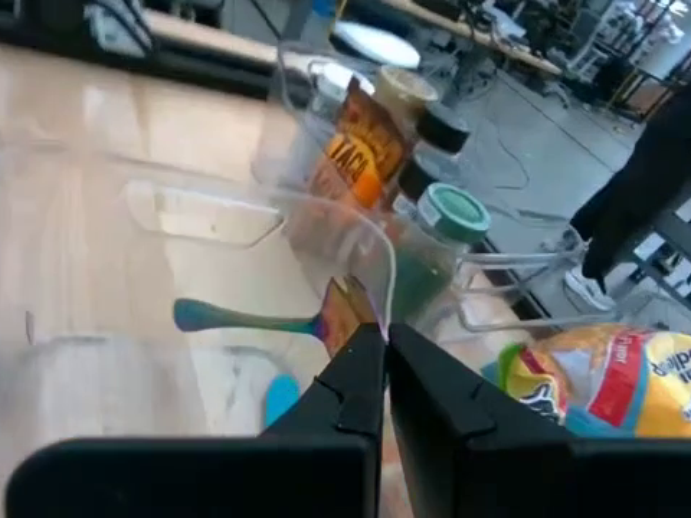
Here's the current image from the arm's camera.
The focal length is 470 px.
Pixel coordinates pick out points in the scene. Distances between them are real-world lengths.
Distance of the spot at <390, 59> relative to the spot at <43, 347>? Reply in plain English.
The segment joining the spot at <43, 347> and the spot at <390, 59> has a length of 195.3cm.
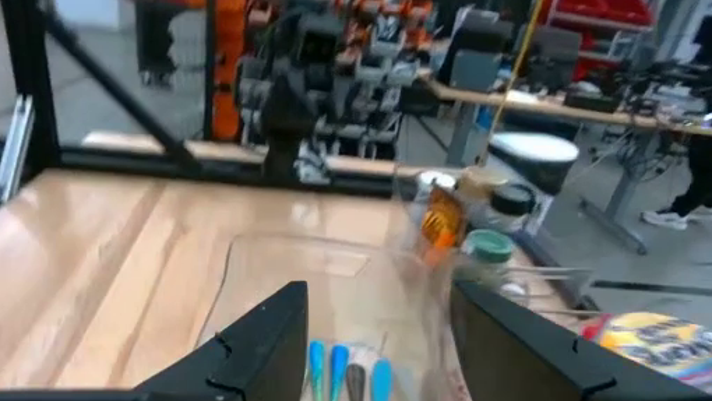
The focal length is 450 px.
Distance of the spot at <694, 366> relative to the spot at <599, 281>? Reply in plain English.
The segment joining the spot at <599, 281> and the spot at <694, 366> has a length of 227.5cm.
